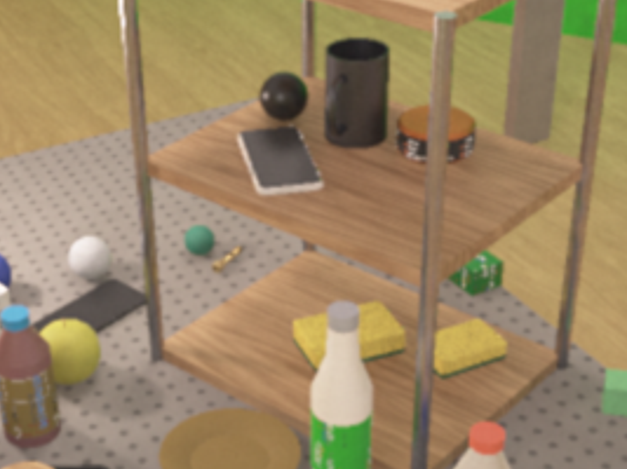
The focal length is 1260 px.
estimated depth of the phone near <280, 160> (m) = 1.36
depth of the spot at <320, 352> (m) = 1.45
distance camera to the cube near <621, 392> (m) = 1.41
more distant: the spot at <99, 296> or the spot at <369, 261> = spot at <99, 296>
